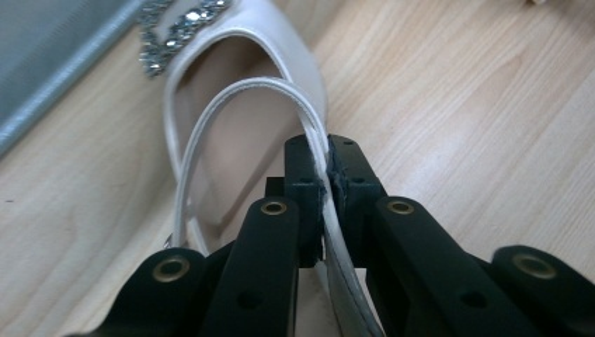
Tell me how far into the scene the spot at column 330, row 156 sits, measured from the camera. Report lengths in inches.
4.1 inches.
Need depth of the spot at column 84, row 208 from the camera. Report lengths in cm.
16.5 centimeters.
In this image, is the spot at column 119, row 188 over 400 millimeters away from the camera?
No.
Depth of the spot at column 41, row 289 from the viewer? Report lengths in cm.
15.9 centimeters.
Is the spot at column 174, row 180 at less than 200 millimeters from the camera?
Yes.
